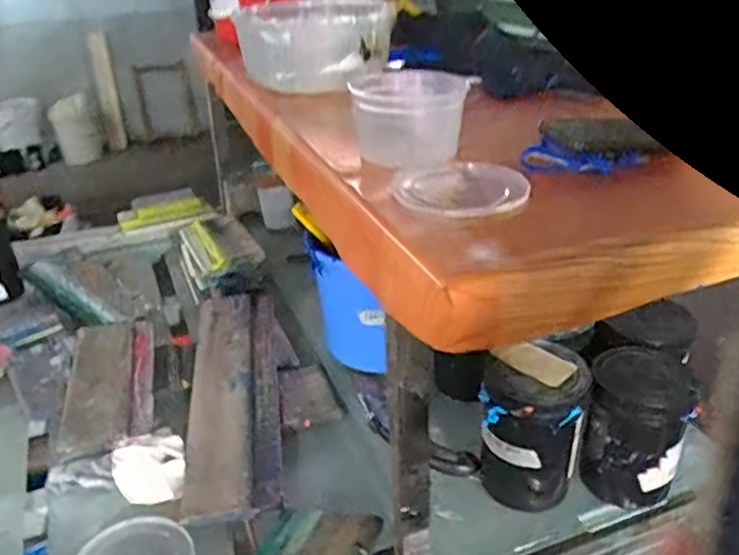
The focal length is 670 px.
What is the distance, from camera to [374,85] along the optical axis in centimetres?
72.6

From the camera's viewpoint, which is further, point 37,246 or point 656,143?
point 37,246

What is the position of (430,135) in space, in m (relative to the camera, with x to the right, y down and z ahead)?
(0.061, -0.142, 0.681)

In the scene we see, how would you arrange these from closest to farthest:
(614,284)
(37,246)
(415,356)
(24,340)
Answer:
(614,284)
(415,356)
(24,340)
(37,246)

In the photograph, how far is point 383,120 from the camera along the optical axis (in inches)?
27.92

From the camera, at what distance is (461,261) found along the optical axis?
1.578 feet

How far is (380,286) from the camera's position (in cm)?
55.4

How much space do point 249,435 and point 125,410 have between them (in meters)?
0.17

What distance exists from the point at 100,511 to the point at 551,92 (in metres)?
0.80

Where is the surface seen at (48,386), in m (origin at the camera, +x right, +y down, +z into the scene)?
(-0.484, 0.164, 1.012)

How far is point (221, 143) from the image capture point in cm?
151.2

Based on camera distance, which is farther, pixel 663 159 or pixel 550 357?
pixel 550 357

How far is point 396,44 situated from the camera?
52.07 inches

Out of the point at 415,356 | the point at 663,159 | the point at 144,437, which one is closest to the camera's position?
the point at 415,356

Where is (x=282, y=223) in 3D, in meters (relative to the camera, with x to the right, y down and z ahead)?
(-0.187, -0.116, 1.454)

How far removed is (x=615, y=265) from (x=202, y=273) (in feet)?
3.00

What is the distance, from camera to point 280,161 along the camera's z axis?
0.82 m

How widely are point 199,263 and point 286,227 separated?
0.25 metres

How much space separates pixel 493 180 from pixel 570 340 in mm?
281

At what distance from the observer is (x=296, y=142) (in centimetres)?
72.5

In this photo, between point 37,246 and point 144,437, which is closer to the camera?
point 144,437

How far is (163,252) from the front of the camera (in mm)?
1498

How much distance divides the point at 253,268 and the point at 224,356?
292 millimetres
